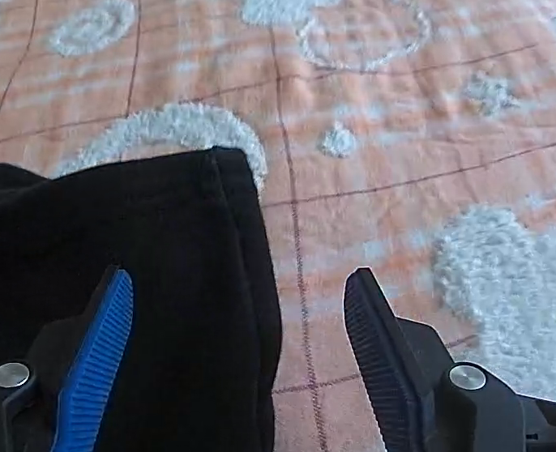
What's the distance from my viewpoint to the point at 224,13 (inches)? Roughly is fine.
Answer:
Approximately 11 in.
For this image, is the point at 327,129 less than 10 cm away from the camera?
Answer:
No.
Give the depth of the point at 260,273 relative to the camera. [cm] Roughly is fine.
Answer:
Approximately 16 cm.
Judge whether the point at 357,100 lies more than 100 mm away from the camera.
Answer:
Yes.
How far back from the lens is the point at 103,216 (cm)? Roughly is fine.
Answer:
Approximately 17 cm.
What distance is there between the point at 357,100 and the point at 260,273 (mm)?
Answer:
Approximately 118 mm.
